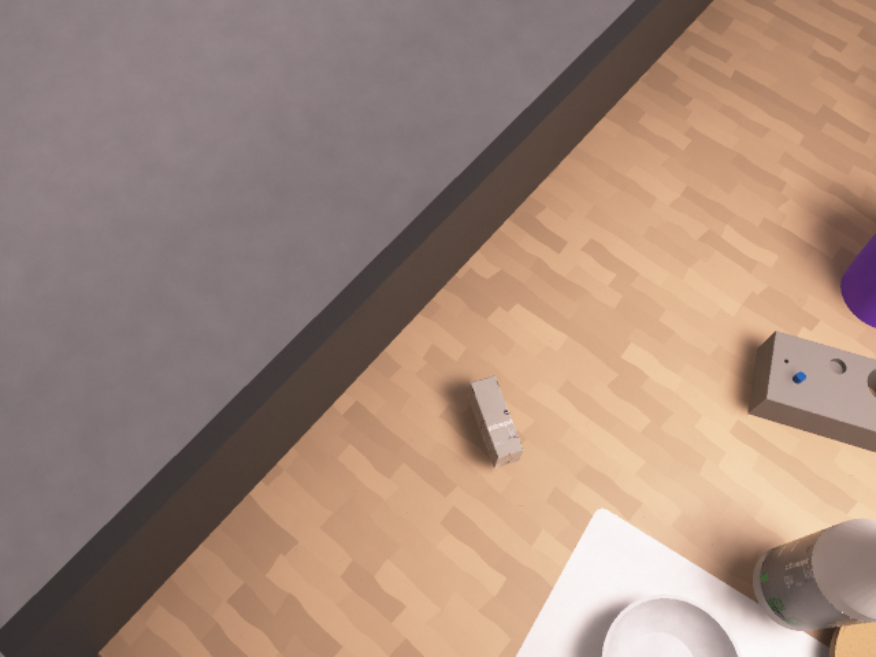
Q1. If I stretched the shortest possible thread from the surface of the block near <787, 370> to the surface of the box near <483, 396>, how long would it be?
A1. Roughly 21.8 centimetres

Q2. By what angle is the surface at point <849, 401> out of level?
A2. Roughly 0°

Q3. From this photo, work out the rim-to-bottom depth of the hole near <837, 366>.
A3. Roughly 0.7 centimetres

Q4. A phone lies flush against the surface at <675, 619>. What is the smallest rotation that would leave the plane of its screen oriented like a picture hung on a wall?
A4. Roughly 42°

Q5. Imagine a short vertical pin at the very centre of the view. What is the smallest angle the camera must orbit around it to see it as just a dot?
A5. Roughly 25°

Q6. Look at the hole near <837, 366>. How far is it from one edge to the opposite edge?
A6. Roughly 1.5 centimetres

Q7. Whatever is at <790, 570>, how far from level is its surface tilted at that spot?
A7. Roughly 90°

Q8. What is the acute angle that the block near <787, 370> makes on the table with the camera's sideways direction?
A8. Roughly 18°

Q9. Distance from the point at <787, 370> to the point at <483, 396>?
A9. Roughly 27.1 centimetres

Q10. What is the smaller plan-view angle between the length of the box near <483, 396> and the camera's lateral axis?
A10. Roughly 72°

